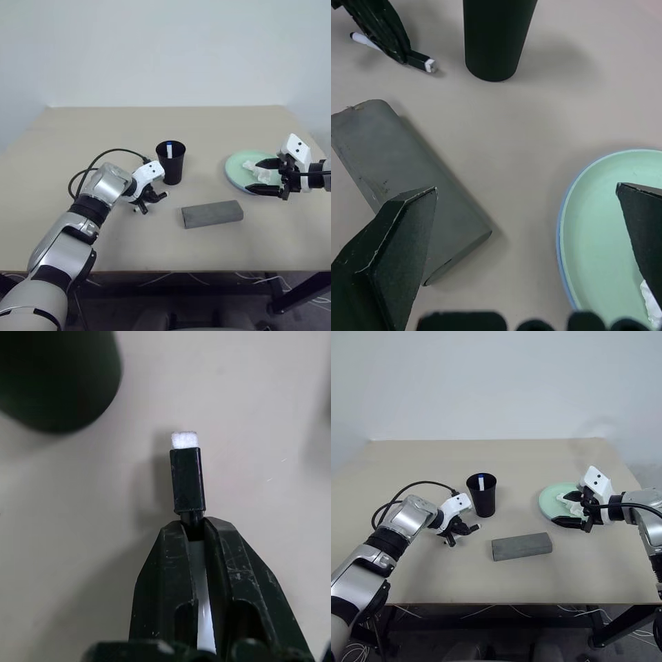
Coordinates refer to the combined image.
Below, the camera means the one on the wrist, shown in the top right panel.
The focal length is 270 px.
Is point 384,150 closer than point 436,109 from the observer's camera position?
Yes

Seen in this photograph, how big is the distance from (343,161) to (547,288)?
185mm

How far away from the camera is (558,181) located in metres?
0.249

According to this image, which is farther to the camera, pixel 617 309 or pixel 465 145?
pixel 465 145

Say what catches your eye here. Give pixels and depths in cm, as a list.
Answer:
- mint plate (602,213): 22.7 cm

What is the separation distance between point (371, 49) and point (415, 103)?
0.322ft

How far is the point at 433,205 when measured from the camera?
10.4 centimetres

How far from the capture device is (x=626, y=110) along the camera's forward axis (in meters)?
0.310

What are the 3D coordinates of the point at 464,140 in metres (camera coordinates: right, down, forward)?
(-0.030, -0.024, 0.261)

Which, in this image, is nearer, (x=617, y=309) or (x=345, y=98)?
(x=617, y=309)

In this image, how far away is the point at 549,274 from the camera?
20.6 centimetres

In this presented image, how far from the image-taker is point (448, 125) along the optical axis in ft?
0.875

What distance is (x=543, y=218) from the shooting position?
22.8 cm

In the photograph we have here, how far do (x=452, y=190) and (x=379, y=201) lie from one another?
5.3 centimetres

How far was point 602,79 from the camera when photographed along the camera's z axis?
33.3cm

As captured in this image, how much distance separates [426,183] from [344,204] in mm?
72

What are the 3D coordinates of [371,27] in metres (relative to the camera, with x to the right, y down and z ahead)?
(-0.124, -0.137, 0.267)

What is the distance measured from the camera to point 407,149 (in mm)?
223
